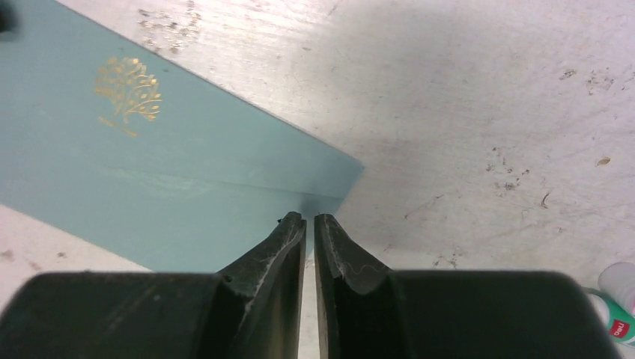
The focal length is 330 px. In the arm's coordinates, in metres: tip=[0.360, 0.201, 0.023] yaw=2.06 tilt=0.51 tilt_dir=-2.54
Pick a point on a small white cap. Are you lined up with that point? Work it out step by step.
Small white cap: pixel (615, 280)
Spot straight below the gripper: (310, 205)
Gap right in the picture: about 0.153 m
Gap up in the picture: about -0.035 m
Picture right, in the arm's axes = (cos(yaw), sin(yaw)) = (cos(2.06), sin(2.06)) = (-0.470, 0.883)
Picture up, in the arm's axes = (-sin(yaw), cos(yaw)) = (-0.883, -0.470)
Move = gap right * picture right + gap up * picture up = 0.153 * (-0.470, 0.883) + (-0.035) * (-0.883, -0.470) = (-0.041, 0.152) m
Target = tip + move = (0.360, 0.201) + (-0.041, 0.152) = (0.319, 0.353) m
Distance to move = sqrt((-0.041)^2 + 0.152^2) = 0.157 m
Lined up (within 0.02 m)? 0.157 >= 0.02, so no
